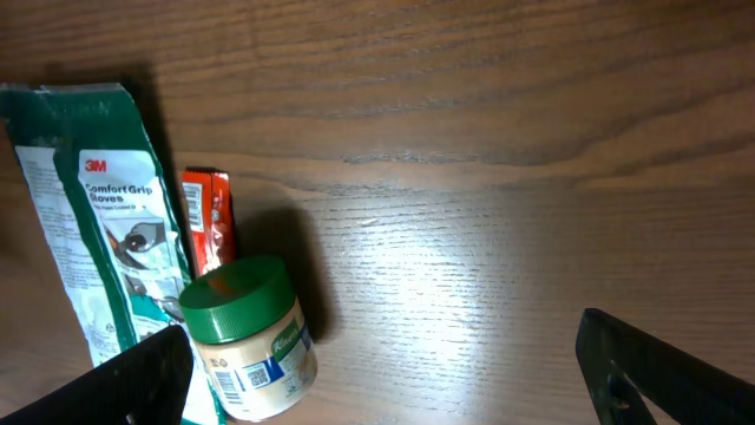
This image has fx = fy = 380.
To drag the jar away from the package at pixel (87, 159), should I pull it rightward in the picture?
Options: no | yes
yes
After a horizontal flip of the picture, would the package sit further to the left or right than the jar?
Options: right | left
right
Is the red snack bag at pixel (205, 184)'s pixel x-coordinate less than half the image width?
Options: no | yes
yes
